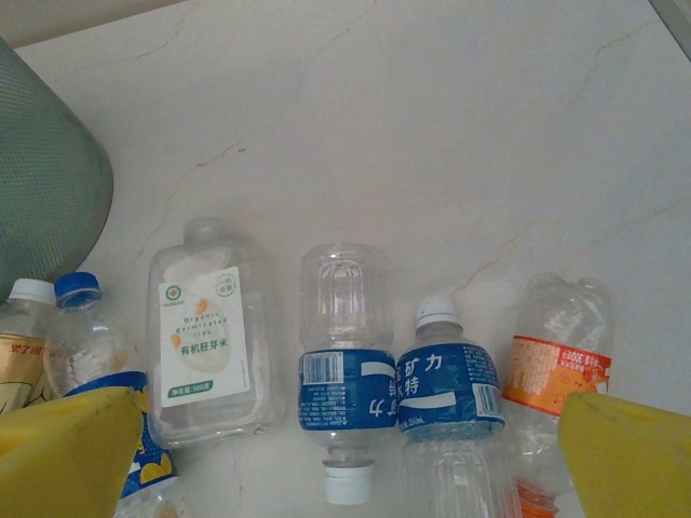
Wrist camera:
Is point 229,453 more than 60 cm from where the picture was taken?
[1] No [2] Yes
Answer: 1
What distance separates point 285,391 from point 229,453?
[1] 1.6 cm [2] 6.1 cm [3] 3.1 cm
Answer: 2
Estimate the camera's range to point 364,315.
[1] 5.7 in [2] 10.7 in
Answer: 2
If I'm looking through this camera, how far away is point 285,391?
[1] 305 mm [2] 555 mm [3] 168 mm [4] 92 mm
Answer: 1
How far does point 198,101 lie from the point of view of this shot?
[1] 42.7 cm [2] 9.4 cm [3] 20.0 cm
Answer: 1
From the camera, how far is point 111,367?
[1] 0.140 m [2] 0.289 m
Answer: 2
